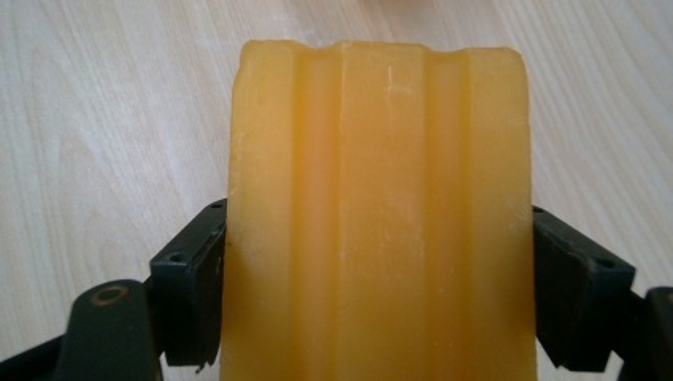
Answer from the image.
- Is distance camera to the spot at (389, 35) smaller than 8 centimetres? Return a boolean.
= false
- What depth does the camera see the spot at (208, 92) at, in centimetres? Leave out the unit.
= 16.3
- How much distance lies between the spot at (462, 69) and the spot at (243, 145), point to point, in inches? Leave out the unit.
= 2.1
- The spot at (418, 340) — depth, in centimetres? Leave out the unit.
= 7.3
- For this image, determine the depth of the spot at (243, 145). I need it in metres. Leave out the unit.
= 0.077
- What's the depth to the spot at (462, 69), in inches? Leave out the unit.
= 3.1
